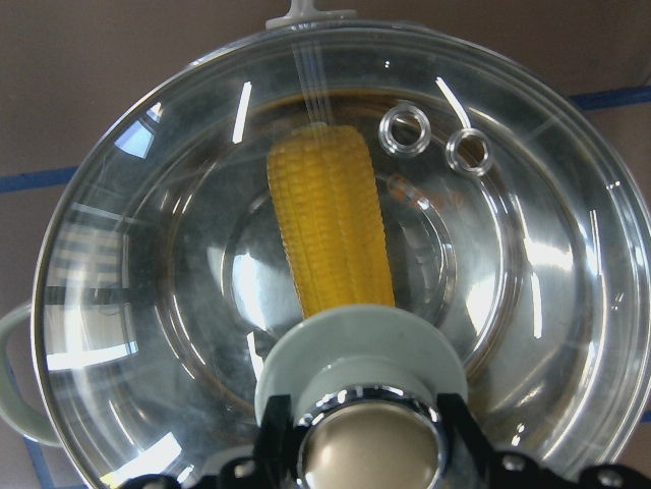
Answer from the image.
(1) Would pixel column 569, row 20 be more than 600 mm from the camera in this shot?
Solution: no
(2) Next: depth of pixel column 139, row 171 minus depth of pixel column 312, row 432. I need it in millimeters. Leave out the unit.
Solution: 41
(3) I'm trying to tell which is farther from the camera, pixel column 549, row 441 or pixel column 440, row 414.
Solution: pixel column 549, row 441
